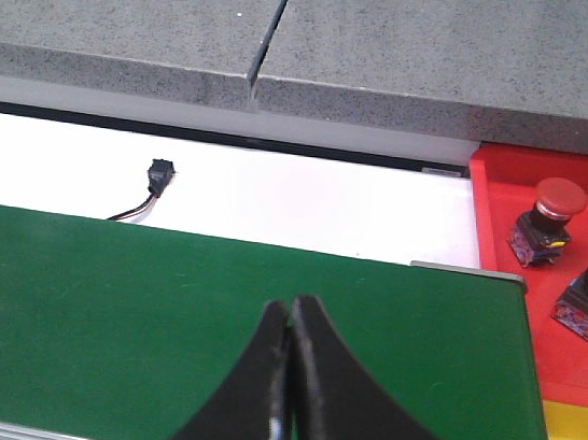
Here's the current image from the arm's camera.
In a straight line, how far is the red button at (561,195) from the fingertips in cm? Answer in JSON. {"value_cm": 36}
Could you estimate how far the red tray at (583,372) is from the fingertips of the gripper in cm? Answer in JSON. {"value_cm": 36}
